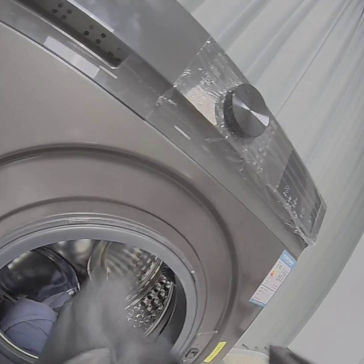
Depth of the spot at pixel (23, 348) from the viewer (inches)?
~10.3 inches
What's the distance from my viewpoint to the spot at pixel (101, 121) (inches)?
~8.0 inches
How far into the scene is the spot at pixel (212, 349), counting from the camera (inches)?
~13.7 inches
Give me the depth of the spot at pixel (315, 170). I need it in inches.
~51.2 inches
